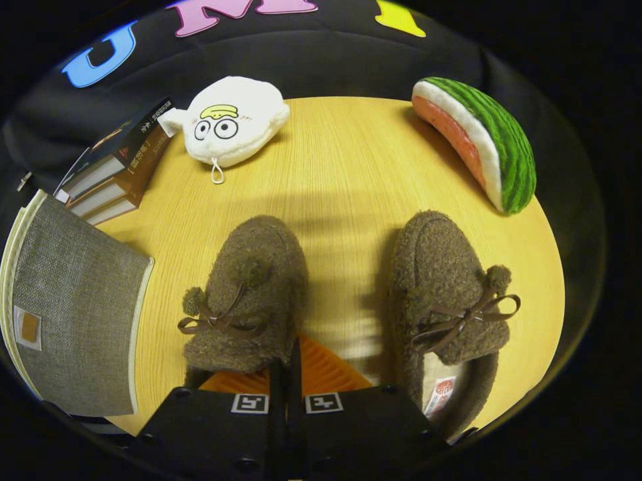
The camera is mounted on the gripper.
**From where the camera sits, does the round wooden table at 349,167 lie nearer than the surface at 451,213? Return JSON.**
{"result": false}

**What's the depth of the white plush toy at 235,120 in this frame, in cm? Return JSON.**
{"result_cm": 22}

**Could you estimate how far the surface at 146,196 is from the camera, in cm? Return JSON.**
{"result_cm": 28}

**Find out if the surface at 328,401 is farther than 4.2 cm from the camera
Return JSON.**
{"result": true}

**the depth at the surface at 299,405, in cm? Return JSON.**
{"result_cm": 6}

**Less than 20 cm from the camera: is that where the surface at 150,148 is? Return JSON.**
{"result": false}

